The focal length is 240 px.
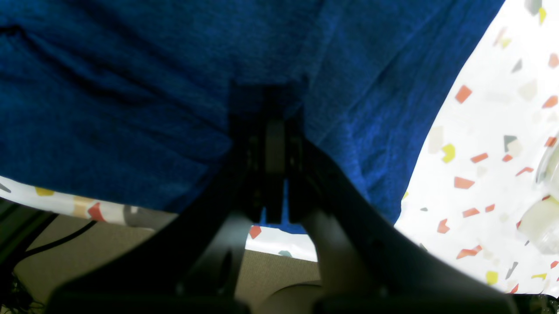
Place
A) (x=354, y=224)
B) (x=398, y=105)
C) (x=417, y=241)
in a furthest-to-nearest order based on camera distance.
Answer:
(x=417, y=241), (x=398, y=105), (x=354, y=224)

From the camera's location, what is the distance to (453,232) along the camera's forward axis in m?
0.169

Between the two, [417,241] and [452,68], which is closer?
[452,68]

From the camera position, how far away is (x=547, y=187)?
6.01 inches

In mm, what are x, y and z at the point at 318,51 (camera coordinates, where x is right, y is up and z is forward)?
(16, 46, 103)

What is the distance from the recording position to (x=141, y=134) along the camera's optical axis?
4.88 inches

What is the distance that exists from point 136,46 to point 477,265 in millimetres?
268

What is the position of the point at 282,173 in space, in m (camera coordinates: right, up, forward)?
(0.001, -0.006, 0.091)

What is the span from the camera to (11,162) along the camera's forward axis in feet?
0.404

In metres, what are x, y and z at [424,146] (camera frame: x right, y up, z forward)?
(0.084, 0.006, 0.139)

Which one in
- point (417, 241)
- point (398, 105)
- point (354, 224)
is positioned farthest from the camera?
point (417, 241)

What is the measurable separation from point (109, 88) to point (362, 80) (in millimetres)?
119

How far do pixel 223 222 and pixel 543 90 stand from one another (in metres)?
0.175

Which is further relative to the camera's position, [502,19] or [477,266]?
[477,266]

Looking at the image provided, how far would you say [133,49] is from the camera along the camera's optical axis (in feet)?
0.346

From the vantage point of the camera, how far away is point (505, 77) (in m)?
0.122

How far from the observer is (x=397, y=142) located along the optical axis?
13.6 centimetres

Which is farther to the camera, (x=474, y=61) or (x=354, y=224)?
(x=474, y=61)

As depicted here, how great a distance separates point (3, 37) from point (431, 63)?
0.195m

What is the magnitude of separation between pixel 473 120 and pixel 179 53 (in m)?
0.157

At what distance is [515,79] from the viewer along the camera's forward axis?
0.122m

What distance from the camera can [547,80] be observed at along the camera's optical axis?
0.401 feet

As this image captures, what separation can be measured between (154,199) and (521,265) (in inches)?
10.85
